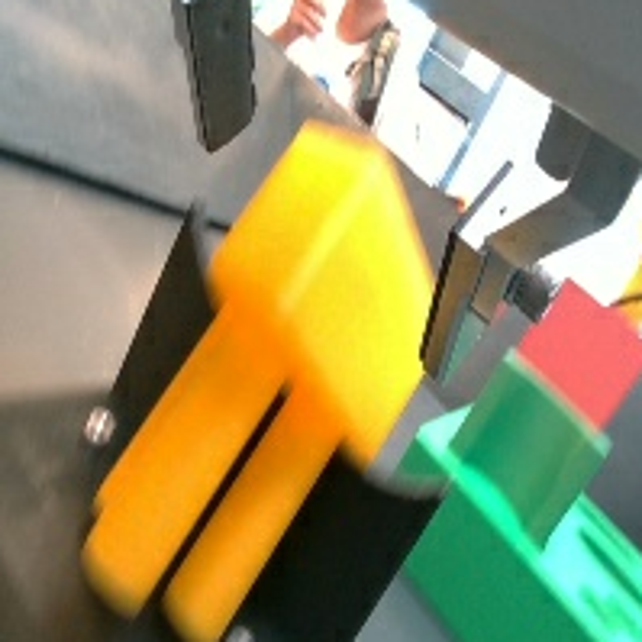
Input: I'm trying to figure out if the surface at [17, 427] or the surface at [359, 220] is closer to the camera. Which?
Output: the surface at [359, 220]
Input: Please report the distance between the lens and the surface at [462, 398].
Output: 561mm
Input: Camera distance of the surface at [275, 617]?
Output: 171mm
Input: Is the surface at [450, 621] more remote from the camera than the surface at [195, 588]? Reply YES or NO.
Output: YES
